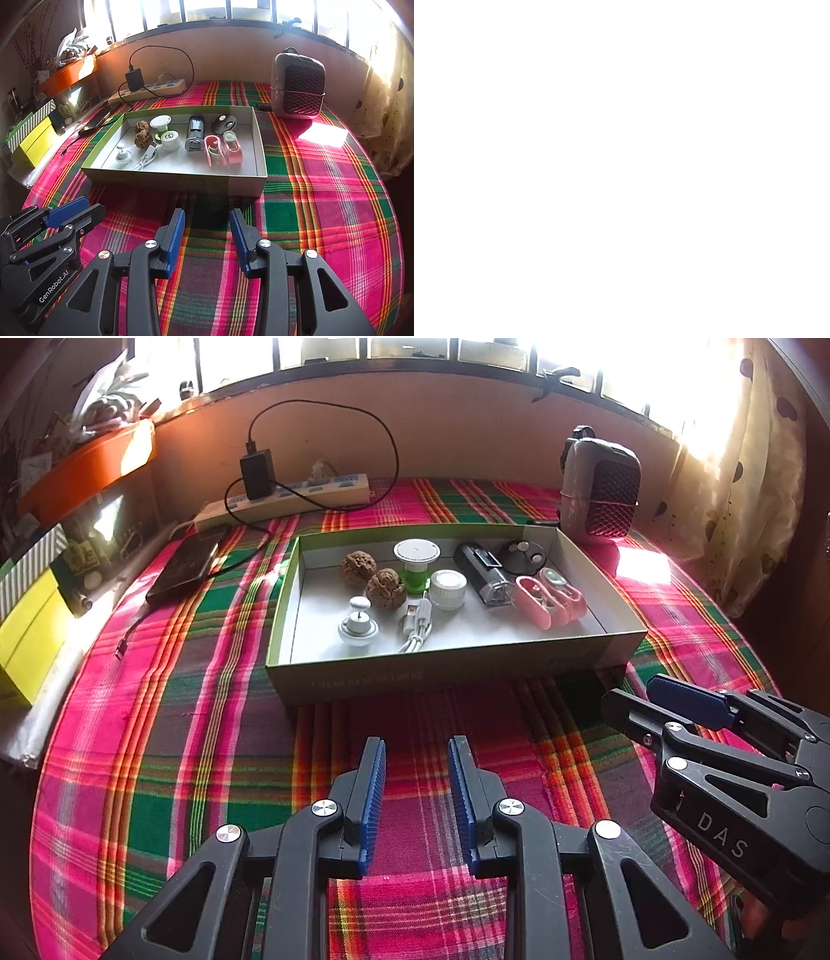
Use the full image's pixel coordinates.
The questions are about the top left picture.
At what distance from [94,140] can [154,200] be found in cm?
24.3

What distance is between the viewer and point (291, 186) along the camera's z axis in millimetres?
171

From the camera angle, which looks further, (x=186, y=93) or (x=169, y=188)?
(x=186, y=93)

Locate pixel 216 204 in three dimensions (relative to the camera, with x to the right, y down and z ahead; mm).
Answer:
(11, 33, 168)

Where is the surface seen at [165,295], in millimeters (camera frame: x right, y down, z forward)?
(-36, 109, 108)

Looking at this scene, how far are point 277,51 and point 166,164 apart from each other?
46.6 cm

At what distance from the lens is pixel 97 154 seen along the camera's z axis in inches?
8.23

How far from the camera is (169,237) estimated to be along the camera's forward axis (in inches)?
3.36

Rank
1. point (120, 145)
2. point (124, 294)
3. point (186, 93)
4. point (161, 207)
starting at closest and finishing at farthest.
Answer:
point (124, 294), point (161, 207), point (120, 145), point (186, 93)

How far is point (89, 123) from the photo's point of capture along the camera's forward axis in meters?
0.332

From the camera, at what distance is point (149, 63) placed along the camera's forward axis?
0.429 m

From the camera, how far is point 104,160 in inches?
8.83

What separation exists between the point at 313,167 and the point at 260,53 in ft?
1.295

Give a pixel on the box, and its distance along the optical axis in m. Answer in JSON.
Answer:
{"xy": [181, 182], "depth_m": 0.164}

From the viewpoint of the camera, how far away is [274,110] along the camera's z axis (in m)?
0.269

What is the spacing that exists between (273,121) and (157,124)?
0.205 meters

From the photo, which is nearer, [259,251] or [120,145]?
[259,251]

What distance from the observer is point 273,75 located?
0.758ft
